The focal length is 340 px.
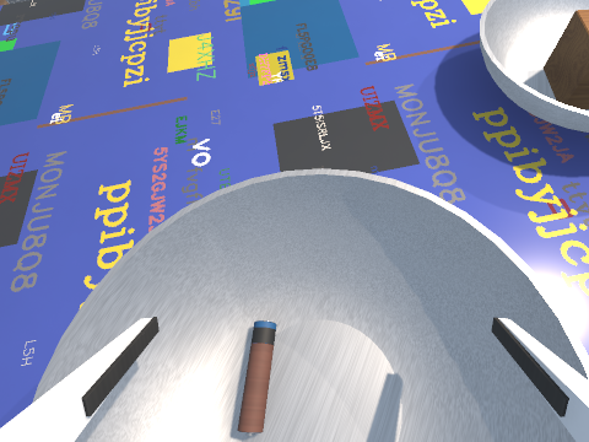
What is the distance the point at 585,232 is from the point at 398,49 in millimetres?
181

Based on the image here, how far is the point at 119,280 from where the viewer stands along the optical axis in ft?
0.45

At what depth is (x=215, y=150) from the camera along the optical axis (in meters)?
0.23

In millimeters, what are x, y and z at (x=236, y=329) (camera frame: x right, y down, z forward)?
(-27, 52, 166)

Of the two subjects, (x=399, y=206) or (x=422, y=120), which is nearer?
(x=399, y=206)

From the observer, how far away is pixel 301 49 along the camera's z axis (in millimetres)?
271

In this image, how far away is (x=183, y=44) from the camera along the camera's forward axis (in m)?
0.29

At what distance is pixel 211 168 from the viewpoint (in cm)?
22.6

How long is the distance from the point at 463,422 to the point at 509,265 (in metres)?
0.07

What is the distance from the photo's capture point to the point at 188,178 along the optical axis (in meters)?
0.23

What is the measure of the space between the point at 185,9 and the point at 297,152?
0.678ft

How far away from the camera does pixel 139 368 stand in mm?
145

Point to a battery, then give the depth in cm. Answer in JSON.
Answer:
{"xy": [257, 378], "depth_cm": 14.6}

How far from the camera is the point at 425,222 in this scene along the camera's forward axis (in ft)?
0.45

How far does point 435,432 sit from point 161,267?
0.13 metres

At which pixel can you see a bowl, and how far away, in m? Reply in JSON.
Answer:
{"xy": [342, 314], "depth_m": 0.164}

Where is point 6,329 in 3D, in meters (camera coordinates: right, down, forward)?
(-0.151, 0.057, 0.194)
